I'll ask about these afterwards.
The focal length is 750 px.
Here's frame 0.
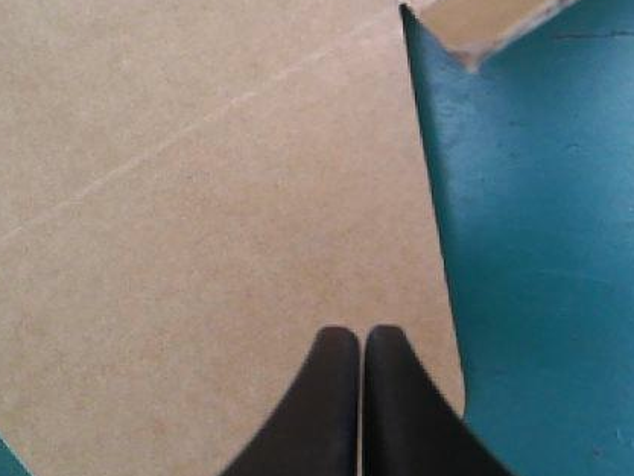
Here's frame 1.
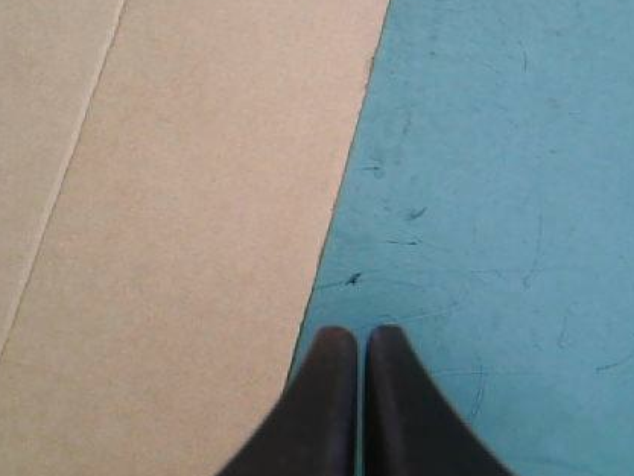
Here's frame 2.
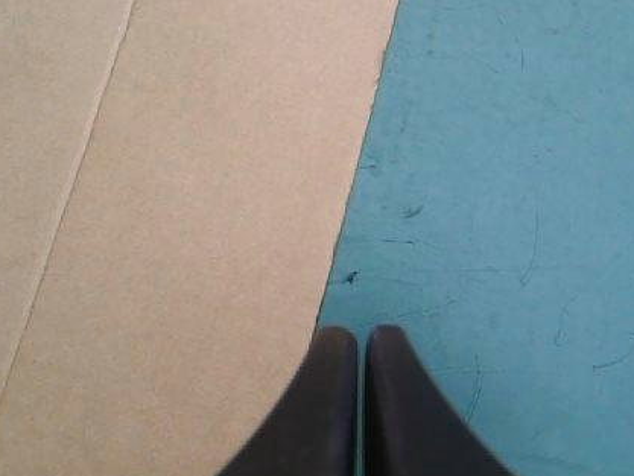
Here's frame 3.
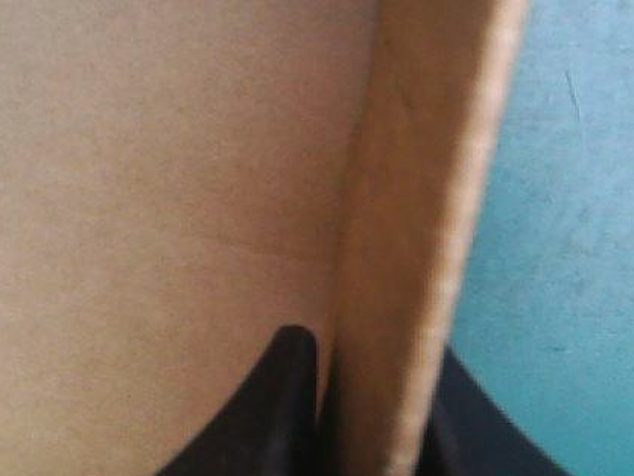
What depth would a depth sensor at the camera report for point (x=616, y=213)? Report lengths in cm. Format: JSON {"answer_cm": 18.1}
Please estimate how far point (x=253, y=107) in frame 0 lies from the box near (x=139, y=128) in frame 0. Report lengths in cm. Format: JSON {"answer_cm": 3.2}
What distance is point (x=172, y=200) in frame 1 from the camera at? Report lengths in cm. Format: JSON {"answer_cm": 27.8}
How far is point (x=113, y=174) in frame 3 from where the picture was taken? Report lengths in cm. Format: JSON {"answer_cm": 18.3}
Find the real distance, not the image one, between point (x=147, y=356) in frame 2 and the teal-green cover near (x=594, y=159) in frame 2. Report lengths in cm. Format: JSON {"answer_cm": 17.6}
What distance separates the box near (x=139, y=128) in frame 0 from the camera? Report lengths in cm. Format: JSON {"answer_cm": 19.6}
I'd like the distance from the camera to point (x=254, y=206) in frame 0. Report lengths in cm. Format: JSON {"answer_cm": 19.1}
